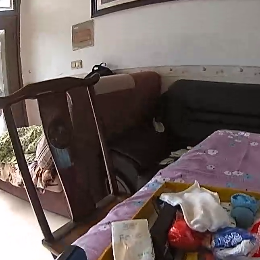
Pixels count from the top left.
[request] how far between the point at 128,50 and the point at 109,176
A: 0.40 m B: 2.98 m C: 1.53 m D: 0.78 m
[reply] C
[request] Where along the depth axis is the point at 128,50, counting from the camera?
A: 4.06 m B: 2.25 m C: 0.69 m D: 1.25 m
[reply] B
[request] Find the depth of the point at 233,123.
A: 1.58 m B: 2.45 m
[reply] A
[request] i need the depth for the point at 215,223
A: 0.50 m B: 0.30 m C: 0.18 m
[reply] B
